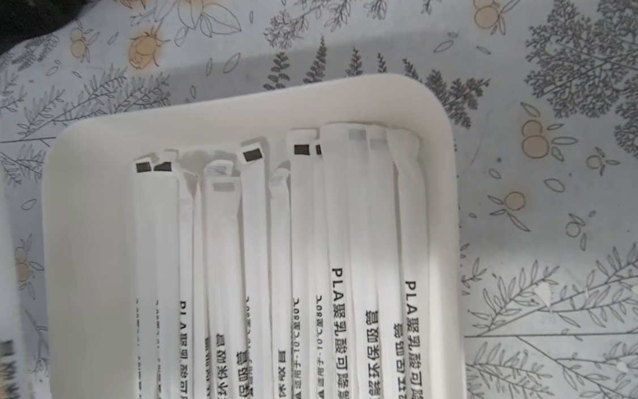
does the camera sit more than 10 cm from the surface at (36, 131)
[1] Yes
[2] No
[1] Yes
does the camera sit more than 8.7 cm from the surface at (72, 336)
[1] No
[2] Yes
[2] Yes
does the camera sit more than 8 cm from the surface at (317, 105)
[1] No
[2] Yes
[2] Yes
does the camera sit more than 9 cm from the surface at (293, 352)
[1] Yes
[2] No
[1] Yes
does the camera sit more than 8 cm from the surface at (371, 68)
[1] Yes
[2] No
[1] Yes
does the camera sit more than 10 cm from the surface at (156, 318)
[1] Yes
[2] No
[1] Yes
